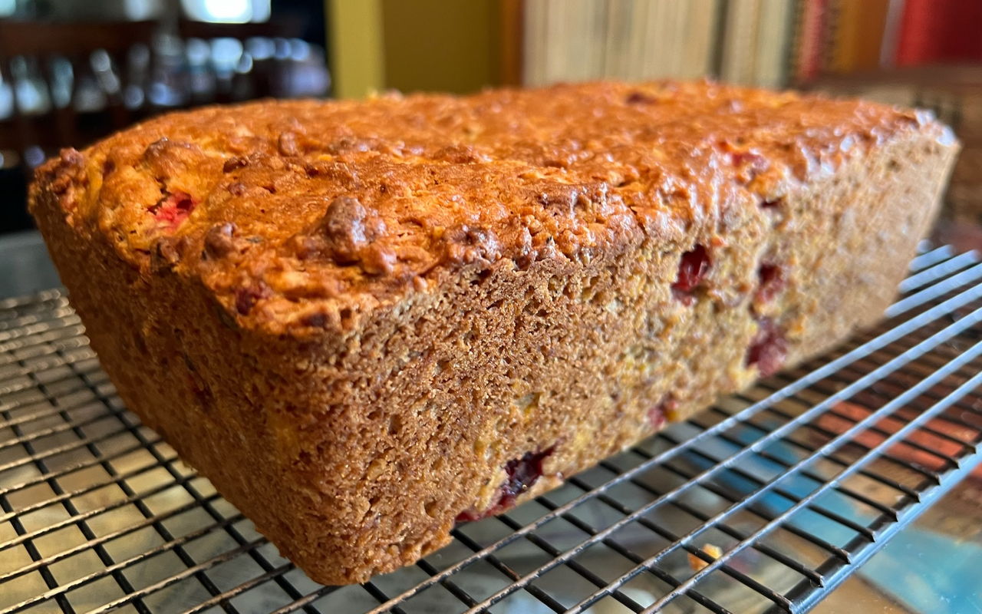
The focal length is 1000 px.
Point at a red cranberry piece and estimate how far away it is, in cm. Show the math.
Location: (512, 483)
Edge pixels: (458, 522), (555, 446)
Size in the image = sqrt((555 - 458)^2 + (522 - 446)^2) = 123 px
Real size: about 2.0 cm
Depth = focal length * real size / size in the image = 1000 * 2.0 / 123 = 16.3 cm
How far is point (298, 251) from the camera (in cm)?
12.8
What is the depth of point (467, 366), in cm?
14.3
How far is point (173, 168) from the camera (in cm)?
15.2
